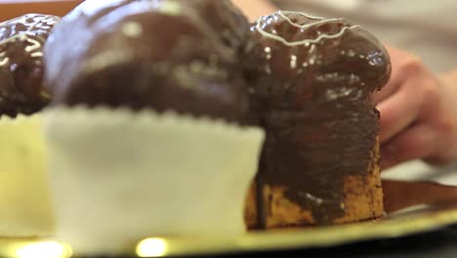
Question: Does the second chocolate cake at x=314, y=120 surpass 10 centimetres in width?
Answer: No

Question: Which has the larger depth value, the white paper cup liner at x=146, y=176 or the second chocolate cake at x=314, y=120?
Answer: The second chocolate cake

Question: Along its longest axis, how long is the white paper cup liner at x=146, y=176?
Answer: Around 8.2 centimetres

